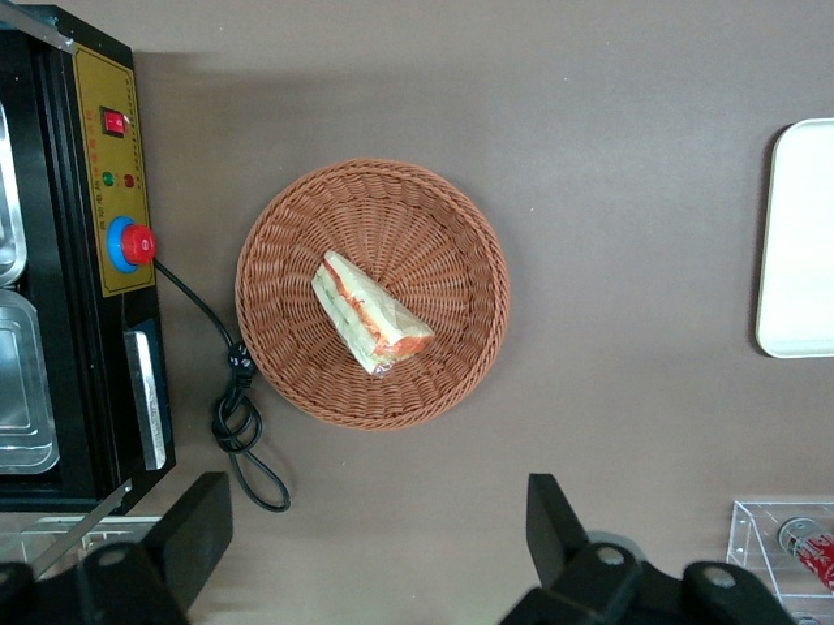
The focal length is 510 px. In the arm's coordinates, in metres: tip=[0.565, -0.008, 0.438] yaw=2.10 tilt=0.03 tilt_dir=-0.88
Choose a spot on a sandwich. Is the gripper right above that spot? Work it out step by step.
Sandwich: at (372, 314)
Going straight down, the gripper lands at: (419, 302)
Gap right in the image ≈ -0.043 m
Gap up in the image ≈ 0.001 m
Image right, in the arm's axes = (cos(yaw), sin(yaw)) = (cos(2.10), sin(2.10)) = (-0.505, 0.863)
Image up, in the arm's axes = (-sin(yaw), cos(yaw)) = (-0.863, -0.505)
Move = gap right × image right + gap up × image up = -0.043 × (-0.505, 0.863) + 0.001 × (-0.863, -0.505) = (0.021, -0.038) m
Goal = tip + move = (0.565, -0.008) + (0.021, -0.038) = (0.586, -0.046) m
Distance to move = √(0.021² + (-0.038)²) = 0.043 m
Lined up (within 0.02 m)? 0.043 ≥ 0.02, so no
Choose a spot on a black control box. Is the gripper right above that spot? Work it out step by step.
Black control box: at (78, 261)
Going straight down, the gripper lands at: (419, 302)
Gap right in the image ≈ -0.310 m
Gap up in the image ≈ 0.057 m
Image right, in the arm's axes = (cos(yaw), sin(yaw)) = (cos(2.10), sin(2.10)) = (-0.505, 0.863)
Image up, in the arm's axes = (-sin(yaw), cos(yaw)) = (-0.863, -0.505)
Move = gap right × image right + gap up × image up = -0.310 × (-0.505, 0.863) + 0.057 × (-0.863, -0.505) = (0.107, -0.296) m
Goal = tip + move = (0.565, -0.008) + (0.107, -0.296) = (0.672, -0.304) m
Distance to move = √(0.107² + (-0.296)²) = 0.315 m
Lined up (within 0.02 m)? 0.315 ≥ 0.02, so no
